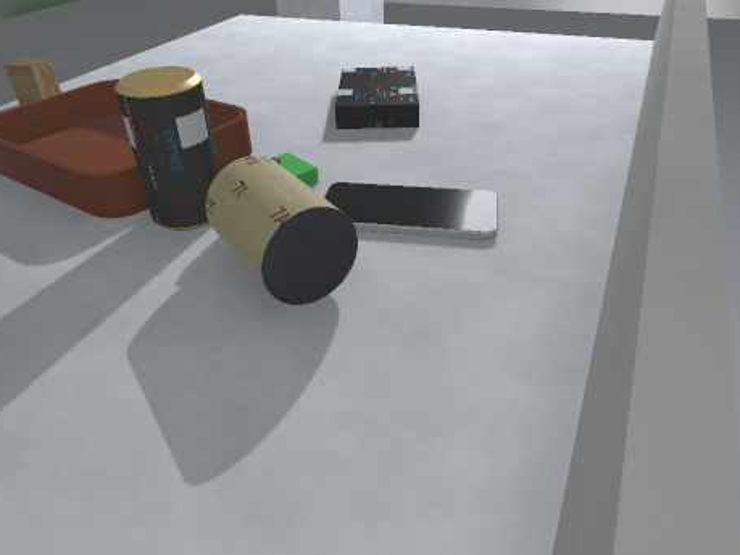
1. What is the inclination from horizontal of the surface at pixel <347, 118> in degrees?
90 degrees.
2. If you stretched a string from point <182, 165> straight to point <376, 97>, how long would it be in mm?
297 millimetres.
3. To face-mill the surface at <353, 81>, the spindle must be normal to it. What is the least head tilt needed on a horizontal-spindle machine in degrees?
90 degrees.
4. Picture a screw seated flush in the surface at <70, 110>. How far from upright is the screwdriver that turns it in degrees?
90 degrees.
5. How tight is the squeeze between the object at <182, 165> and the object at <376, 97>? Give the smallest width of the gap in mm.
197 millimetres.
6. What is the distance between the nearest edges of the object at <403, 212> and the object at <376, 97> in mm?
152 millimetres.
